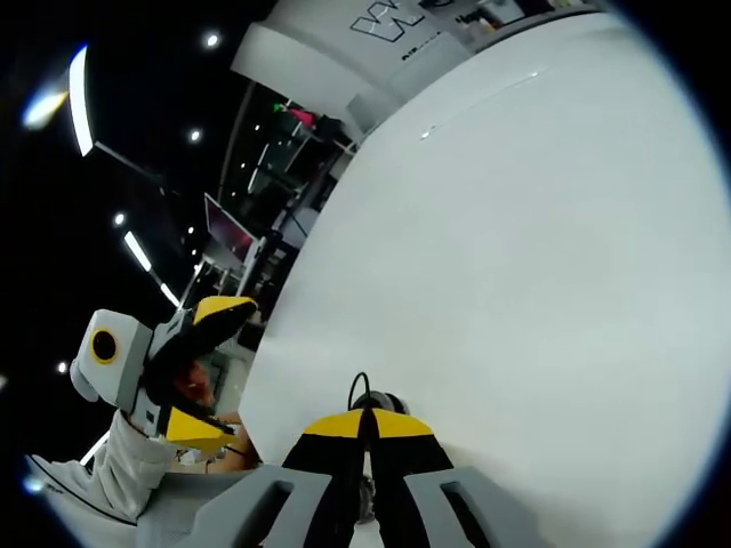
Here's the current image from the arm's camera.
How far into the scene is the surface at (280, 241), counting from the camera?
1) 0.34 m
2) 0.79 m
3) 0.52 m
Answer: 2)
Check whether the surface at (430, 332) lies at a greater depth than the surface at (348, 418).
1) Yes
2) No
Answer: 1)
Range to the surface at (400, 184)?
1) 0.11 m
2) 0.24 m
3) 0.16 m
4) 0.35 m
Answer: 4)
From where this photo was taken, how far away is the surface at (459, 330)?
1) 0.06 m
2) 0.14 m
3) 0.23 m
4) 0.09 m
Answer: 2)
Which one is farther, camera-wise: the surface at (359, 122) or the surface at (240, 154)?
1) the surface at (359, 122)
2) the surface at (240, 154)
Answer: 2)
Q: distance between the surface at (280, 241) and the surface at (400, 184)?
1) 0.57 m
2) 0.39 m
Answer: 1)
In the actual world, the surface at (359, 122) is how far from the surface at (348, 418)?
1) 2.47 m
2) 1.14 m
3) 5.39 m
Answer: 1)
